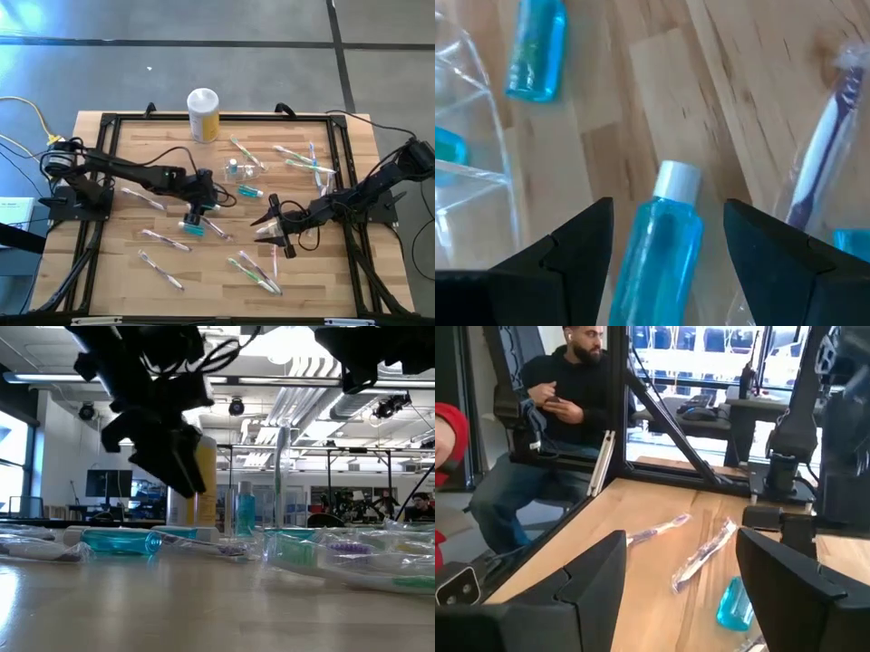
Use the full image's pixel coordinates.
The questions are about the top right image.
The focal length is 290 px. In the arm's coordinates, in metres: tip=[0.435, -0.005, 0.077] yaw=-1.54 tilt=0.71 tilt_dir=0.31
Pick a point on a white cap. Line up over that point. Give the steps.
White cap: pixel (678, 182)
Where the gripper would land: (681, 230)
Offset right in the image ≈ 0.000 m
Offset up in the image ≈ 0.023 m
Image right, in the arm's axes = (cos(yaw), sin(yaw)) = (cos(-1.54), sin(-1.54)) = (0.031, -1.000)
Image up, in the arm's axes = (-sin(yaw), cos(yaw)) = (1.000, 0.031)
Move = offset right × image right + offset up × image up = 0.000 × (0.031, -1.000) + 0.023 × (1.000, 0.031) = (0.023, 0.001) m
Target = tip + move = (0.435, -0.005) + (0.023, 0.001) = (0.458, -0.004) m
Distance to move = √(0.023² + 0.001²) = 0.023 m
Lined up before moving (within 0.02 m)? 0.023 ≥ 0.02, so no
